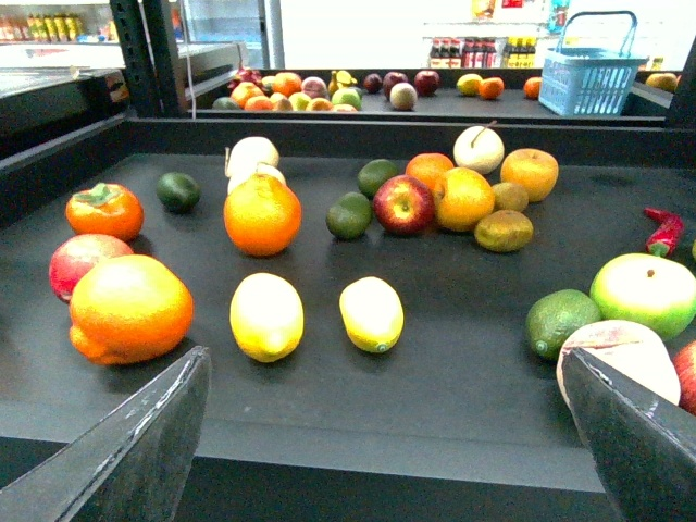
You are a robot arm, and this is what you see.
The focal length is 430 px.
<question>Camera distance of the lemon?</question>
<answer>38.0cm</answer>
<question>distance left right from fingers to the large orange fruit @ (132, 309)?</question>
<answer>18.9cm to the left</answer>
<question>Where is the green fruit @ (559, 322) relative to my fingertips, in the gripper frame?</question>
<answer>17.9cm to the right / 16.5cm down / 23.2cm forward</answer>
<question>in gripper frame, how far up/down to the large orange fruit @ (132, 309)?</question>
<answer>14.1cm down</answer>
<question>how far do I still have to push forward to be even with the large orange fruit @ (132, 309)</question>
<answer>21.7cm</answer>
